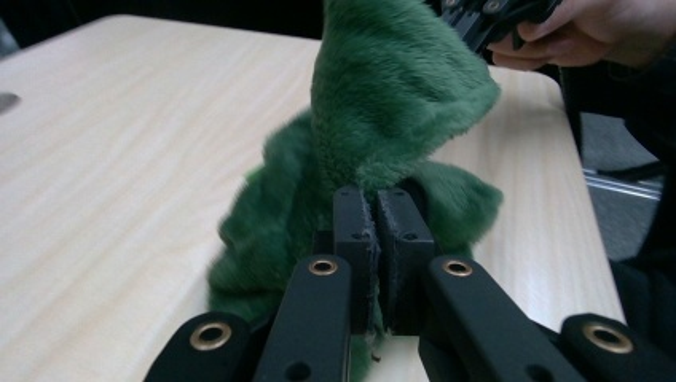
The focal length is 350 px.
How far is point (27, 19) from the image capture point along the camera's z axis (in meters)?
1.616

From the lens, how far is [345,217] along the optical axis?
0.291 feet

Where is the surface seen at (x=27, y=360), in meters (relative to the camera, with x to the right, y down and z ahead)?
(-0.145, 0.079, 0.161)

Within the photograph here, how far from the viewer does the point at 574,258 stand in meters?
0.207

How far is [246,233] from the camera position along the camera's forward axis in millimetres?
174

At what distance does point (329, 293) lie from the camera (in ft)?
0.210

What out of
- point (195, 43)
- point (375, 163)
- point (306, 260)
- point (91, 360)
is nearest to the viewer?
point (306, 260)

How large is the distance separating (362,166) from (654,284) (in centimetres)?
33.5

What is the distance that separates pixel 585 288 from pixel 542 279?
0.023 meters

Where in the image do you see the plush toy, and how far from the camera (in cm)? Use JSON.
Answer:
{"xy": [383, 102], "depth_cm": 11.9}

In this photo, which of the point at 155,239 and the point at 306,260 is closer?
the point at 306,260

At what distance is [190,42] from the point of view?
42.9cm

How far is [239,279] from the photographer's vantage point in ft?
0.569

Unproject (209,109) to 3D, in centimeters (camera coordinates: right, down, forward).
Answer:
(-12.0, -7.7, 32.2)

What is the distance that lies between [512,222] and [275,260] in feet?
0.523

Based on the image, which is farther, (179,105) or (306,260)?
(179,105)

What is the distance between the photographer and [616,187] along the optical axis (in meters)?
1.072

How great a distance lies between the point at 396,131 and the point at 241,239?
10.3 cm
